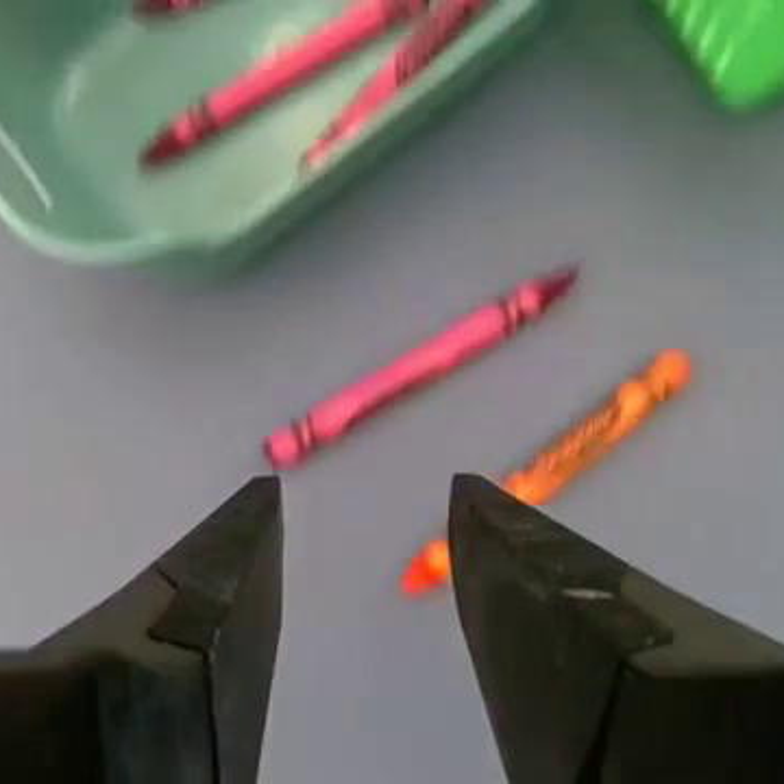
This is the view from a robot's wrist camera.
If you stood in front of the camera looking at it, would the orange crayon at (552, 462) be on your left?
Yes.

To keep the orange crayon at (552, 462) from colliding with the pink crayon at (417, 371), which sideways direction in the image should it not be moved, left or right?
Left.

